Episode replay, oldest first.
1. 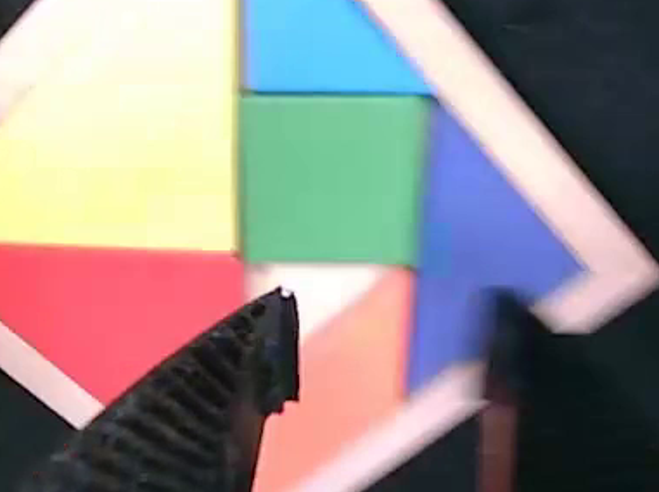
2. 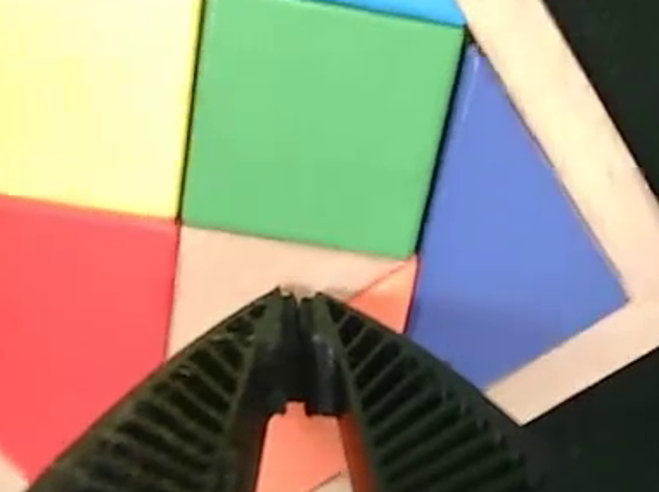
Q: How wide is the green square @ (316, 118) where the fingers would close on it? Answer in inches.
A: I'd say 1.4 inches.
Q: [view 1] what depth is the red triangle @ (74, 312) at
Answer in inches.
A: About 6.6 inches from the camera.
